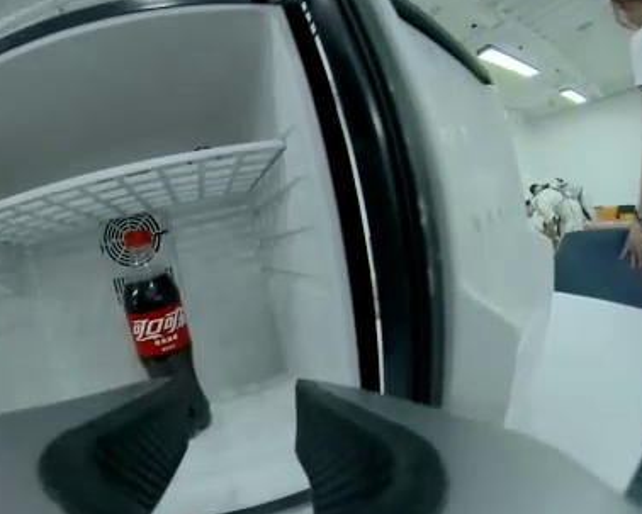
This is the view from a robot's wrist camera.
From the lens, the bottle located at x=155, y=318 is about 21 cm away.
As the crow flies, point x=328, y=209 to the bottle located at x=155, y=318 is 19 cm.
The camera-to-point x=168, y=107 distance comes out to 22 cm.
